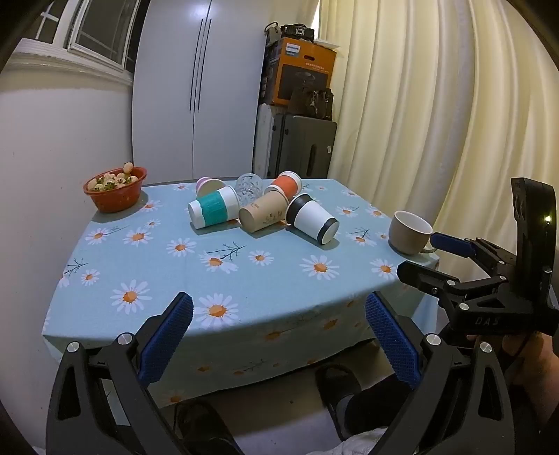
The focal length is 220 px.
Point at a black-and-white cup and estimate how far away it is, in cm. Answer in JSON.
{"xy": [313, 218], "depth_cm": 40.2}
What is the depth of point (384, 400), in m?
0.28
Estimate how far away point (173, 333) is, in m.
0.08
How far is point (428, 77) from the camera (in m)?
0.64
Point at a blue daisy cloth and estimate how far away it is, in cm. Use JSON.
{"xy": [210, 266], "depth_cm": 32.6}
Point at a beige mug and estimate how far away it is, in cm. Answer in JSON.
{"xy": [409, 232], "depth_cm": 38.3}
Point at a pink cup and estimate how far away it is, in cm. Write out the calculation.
Location: (209, 185)
Edge pixels: (195, 190), (219, 179)
Size in pixels = sqrt((219 - 195)^2 + (190 - 179)^2) = 26 px
Real size ≈ 5.7 cm
Distance = focal length * real size / size in pixels = 220 * 5.7 / 26 = 48.2 cm
